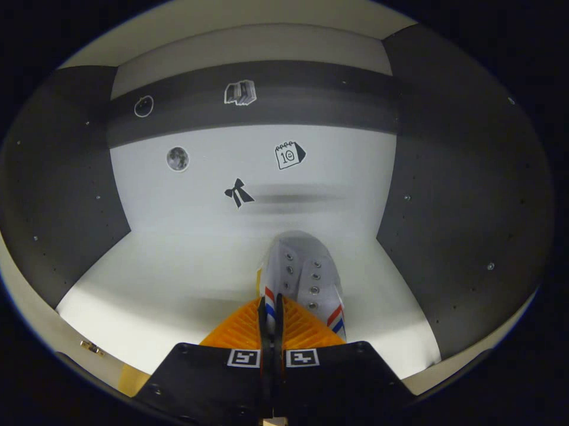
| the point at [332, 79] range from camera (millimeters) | 190 |
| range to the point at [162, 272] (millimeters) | 219 |
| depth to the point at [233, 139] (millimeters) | 235 |
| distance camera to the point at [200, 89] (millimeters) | 193 |
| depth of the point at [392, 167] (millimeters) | 252 |
